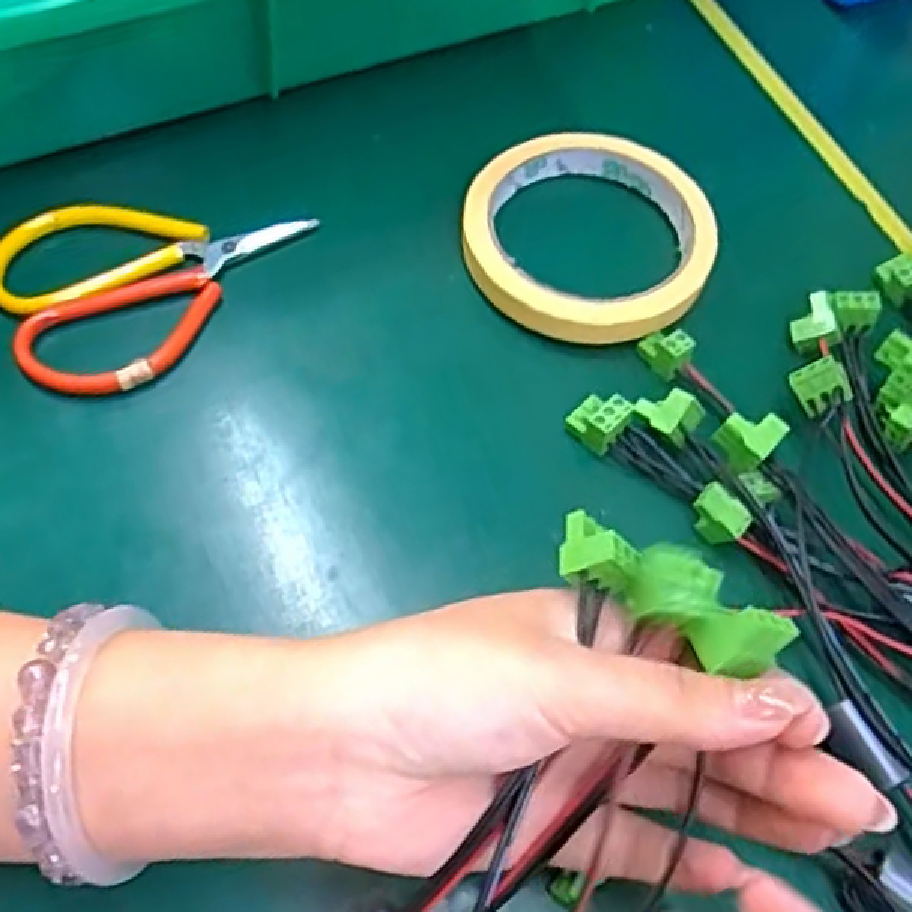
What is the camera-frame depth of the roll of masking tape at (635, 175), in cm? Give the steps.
Opposite edges: (460, 238), (718, 238)
Real span across the line of sight ~ 9.8 cm
Span in the image = 718 - 460 = 258 px
Focal length ~ 970 px
Depth = focal length * real span / span in the image = 970 * 9.8 / 258 = 36.8 cm
